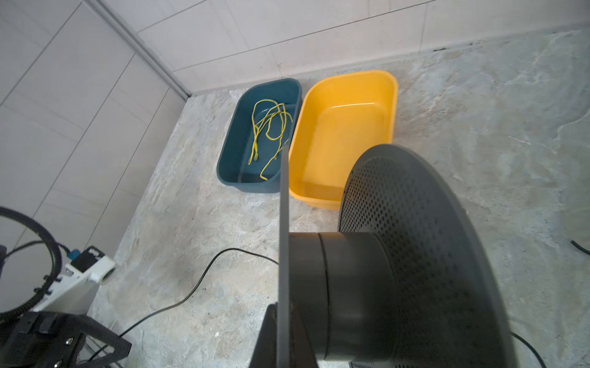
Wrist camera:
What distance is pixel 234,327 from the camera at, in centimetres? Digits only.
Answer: 37.0
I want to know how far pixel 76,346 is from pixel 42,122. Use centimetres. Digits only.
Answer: 51.9
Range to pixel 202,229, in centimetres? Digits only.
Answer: 48.3
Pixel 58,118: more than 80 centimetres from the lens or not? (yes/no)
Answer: No
